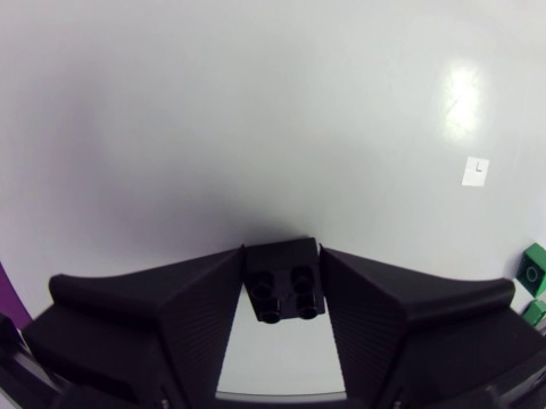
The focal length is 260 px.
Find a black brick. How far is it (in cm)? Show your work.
Pixel: (287, 285)
Opposite edges: (245, 286), (320, 277)
Size in pixels = √((320 − 245)² + (286 − 277)²) = 76 px
True size ≈ 3.1 cm
Distance = focal length × true size / size in pixels = 260 × 3.1 / 76 = 10.6 cm
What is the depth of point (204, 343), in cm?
6.1
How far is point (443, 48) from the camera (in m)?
0.085
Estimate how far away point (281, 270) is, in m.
0.097
